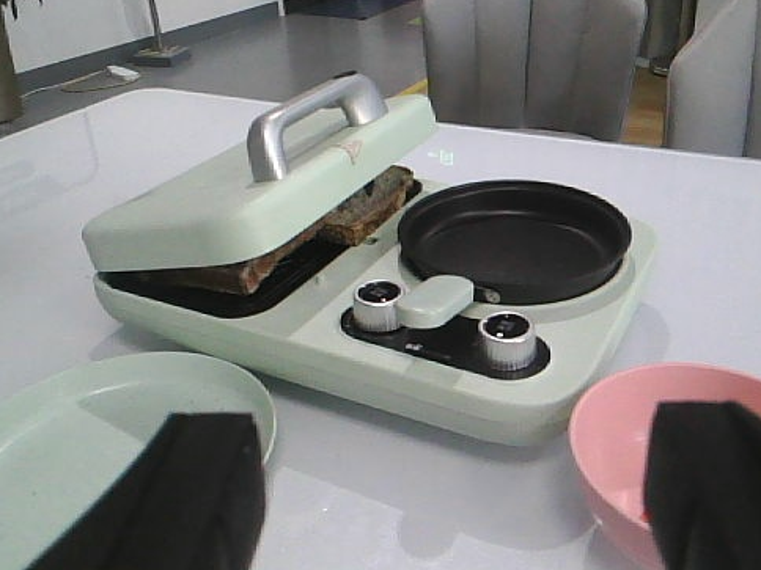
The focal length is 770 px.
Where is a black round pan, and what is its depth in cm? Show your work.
Pixel: (536, 242)
Edges: (400, 242), (629, 242)
Span in the image = 629 - 400 = 229 px
True span ≈ 15.6 cm
Depth = focal length × true span / span in the image = 770 × 15.6 / 229 = 52.5 cm
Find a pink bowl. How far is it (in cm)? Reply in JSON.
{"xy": [613, 415], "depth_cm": 41.6}
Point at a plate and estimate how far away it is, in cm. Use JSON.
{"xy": [29, 467], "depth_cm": 45.2}
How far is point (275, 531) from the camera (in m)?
0.409
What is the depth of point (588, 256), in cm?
55.1
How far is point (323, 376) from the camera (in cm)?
46.1
